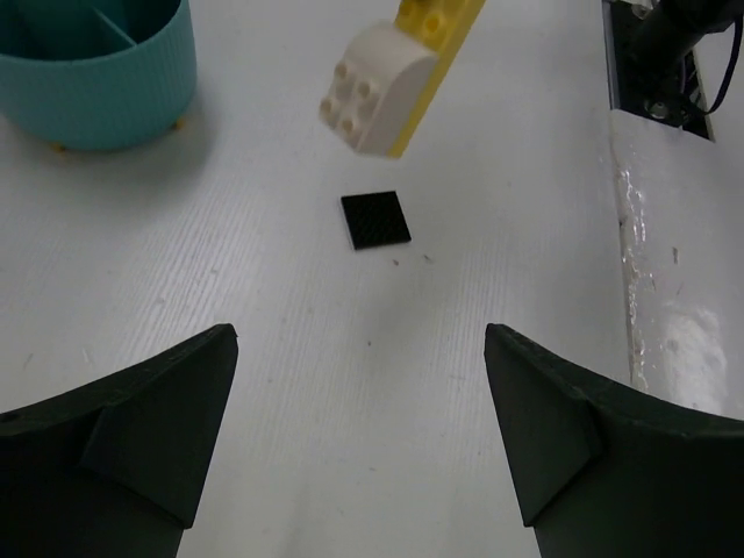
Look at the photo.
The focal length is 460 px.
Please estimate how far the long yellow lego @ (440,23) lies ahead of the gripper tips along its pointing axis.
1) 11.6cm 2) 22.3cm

1) 11.6cm

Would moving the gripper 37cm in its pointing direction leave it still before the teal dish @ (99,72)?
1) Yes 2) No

2) No

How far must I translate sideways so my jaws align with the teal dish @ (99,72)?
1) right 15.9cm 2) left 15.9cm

2) left 15.9cm

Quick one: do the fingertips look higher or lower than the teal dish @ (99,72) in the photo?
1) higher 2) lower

2) lower

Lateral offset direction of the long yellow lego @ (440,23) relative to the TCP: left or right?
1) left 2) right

2) right

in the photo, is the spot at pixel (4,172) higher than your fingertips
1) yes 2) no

1) yes

